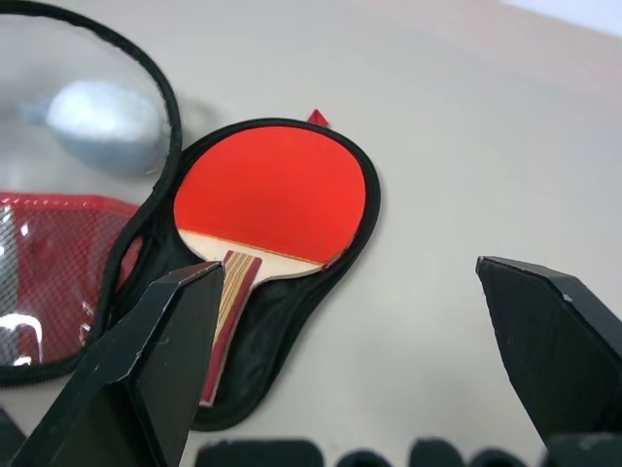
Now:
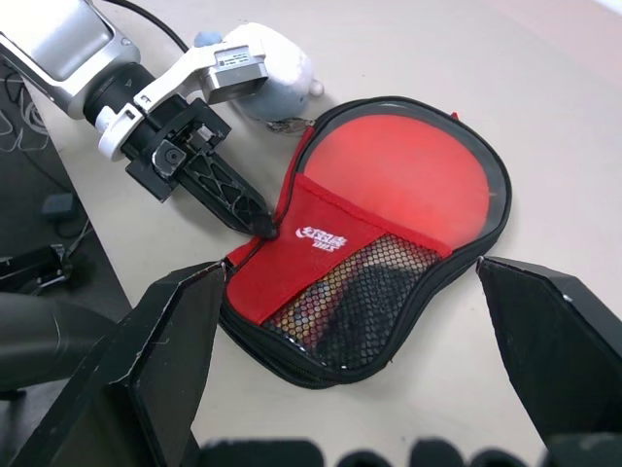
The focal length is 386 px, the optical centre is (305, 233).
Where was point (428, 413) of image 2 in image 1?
[362, 417]
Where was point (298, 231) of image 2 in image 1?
hidden
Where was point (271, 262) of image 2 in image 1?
hidden
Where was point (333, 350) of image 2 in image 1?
[243, 387]
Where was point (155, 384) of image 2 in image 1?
on the gripper
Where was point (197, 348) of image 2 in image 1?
on the gripper
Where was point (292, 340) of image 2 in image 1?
hidden
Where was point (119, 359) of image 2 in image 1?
on the gripper
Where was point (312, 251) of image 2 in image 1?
hidden
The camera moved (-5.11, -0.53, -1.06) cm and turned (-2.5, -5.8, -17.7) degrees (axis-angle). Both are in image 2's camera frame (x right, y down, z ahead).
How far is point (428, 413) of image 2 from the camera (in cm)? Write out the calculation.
Match in image 1: (362, 417)
Lens distortion: small
With the camera's turn undone = (362, 417) rotated by (2.5, 5.8, 17.7) degrees = (344, 414)
Disparity in x = 344 - 428 = -84 px
Pixels from centre = 344 - 305 = 39 px
Depth = (focal length · move right - pixels from centre · move ahead) / disparity = (386 · (-5.11) - 39 · (-1.06)) / (-84) = (-1972.46 - (-41.34)) / (-84) = -1931.12 / (-84) = 23.0 cm
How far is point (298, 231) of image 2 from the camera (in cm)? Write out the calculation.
Match in image 1: hidden, so can't triangulate
Depth ≈ 26.7 cm
